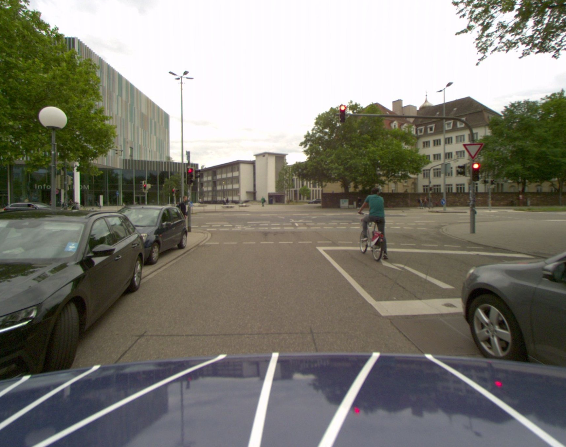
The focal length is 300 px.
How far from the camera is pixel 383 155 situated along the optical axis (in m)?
39.7

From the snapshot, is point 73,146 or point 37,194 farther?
point 37,194

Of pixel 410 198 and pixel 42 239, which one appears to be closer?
pixel 42 239

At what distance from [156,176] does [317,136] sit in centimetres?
3801

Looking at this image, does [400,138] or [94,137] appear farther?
[400,138]

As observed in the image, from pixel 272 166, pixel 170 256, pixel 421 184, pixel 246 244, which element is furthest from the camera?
pixel 272 166

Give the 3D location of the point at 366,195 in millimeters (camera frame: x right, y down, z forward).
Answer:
(12627, -4339, 45421)

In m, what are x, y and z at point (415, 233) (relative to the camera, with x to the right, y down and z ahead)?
(6.53, 0.45, 14.87)

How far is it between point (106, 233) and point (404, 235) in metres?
12.6

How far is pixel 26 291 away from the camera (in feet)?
8.86

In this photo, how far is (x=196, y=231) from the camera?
52.1 feet

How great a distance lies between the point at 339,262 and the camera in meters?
7.89

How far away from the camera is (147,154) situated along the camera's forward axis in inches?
2896

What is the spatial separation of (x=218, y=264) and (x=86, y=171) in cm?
1011

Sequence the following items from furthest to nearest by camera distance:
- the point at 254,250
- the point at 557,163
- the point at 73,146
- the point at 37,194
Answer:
the point at 37,194 > the point at 557,163 > the point at 73,146 > the point at 254,250

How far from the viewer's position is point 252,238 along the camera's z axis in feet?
43.0

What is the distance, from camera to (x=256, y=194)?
78.2m

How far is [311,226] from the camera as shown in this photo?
1742 centimetres

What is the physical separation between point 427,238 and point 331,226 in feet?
18.2

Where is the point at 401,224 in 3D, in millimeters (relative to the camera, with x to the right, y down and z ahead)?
(7543, 24, 19224)

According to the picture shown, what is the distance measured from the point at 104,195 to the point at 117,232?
65049 millimetres

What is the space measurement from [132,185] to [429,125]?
65.9m

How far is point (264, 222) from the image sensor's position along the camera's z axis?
2061 centimetres
